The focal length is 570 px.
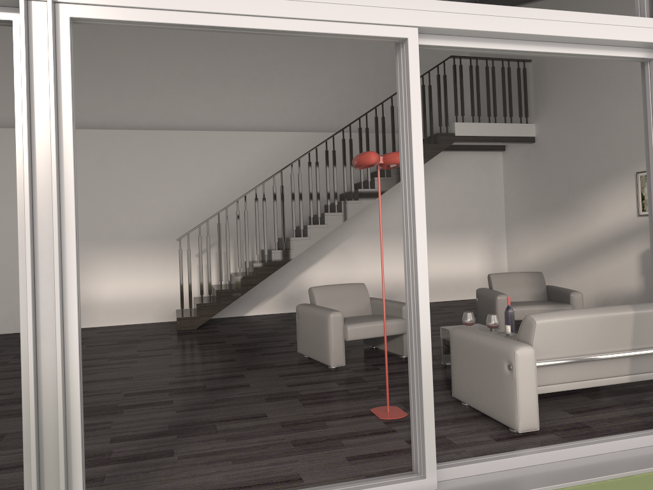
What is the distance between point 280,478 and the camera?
2.91 m

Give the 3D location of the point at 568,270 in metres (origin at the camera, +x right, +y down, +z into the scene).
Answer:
(3.79, 0.75, 8.86)

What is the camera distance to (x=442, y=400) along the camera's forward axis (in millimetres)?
4128

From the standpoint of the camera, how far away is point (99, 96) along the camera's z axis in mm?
9603

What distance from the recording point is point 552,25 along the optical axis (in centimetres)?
291

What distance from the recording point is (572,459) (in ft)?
9.70

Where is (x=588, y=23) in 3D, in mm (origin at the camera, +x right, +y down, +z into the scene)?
(1376, -1050, 2971)

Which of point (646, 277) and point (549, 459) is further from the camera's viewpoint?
point (646, 277)

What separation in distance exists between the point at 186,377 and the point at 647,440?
12.0 feet

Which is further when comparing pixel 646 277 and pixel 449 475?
pixel 646 277

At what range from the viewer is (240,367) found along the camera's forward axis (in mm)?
5451

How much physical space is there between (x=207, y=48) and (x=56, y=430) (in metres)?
8.88

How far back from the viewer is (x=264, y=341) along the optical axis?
679 centimetres

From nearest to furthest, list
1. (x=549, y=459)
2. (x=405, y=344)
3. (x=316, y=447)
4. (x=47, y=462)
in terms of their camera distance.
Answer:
(x=47, y=462) < (x=549, y=459) < (x=316, y=447) < (x=405, y=344)

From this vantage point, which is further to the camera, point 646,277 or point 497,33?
point 646,277

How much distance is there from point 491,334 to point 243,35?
26.9 feet

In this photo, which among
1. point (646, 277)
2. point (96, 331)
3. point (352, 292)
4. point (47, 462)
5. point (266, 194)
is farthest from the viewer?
point (266, 194)

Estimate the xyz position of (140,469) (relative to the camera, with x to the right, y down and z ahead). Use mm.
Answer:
(-1016, 1345, 3090)

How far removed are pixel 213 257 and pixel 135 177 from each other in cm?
173

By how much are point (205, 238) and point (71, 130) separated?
6.82m

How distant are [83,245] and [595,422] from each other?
736cm

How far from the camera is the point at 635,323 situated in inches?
142

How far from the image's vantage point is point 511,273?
6.79m
